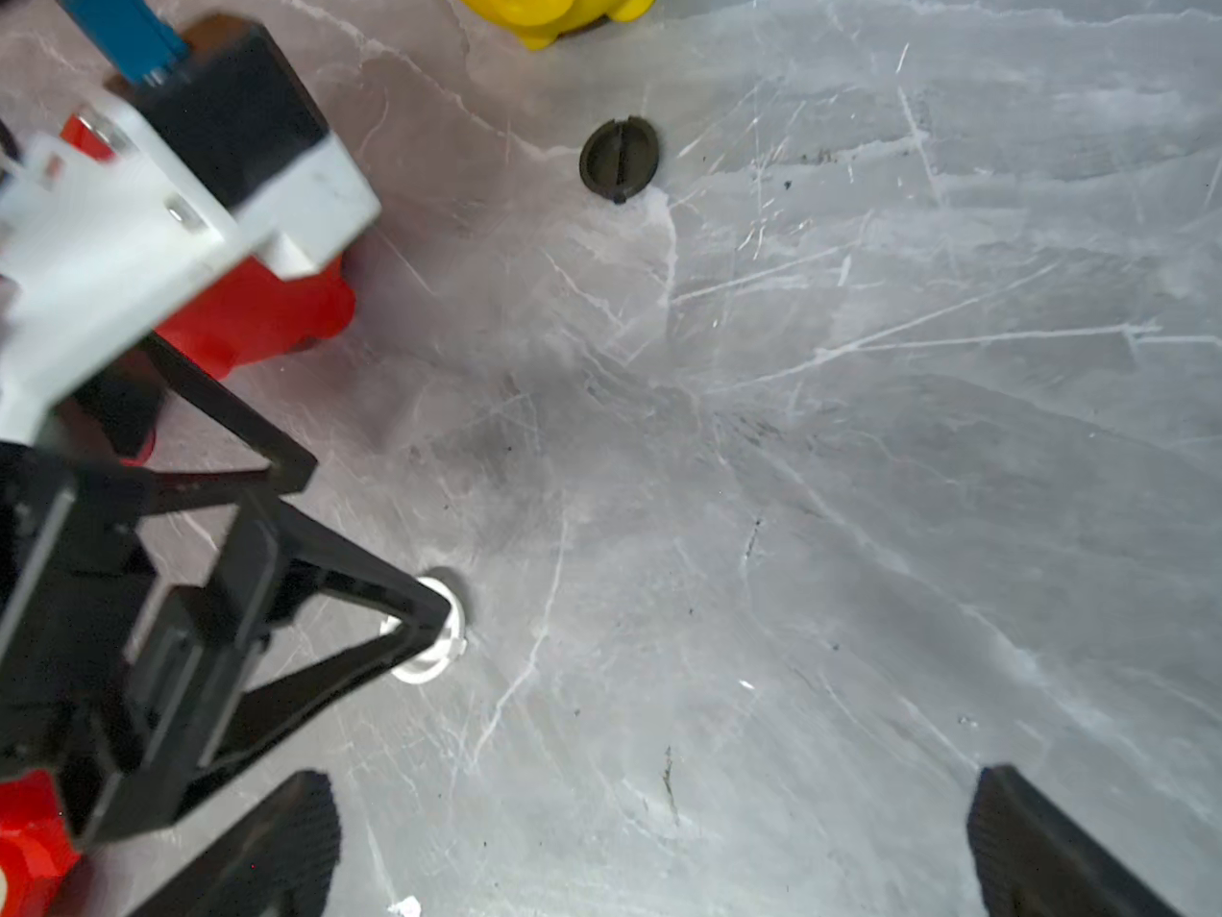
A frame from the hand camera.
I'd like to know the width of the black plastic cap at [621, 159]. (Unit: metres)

Approximately 0.035 m.

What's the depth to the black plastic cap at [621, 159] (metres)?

The black plastic cap at [621, 159] sits about 0.274 m away.

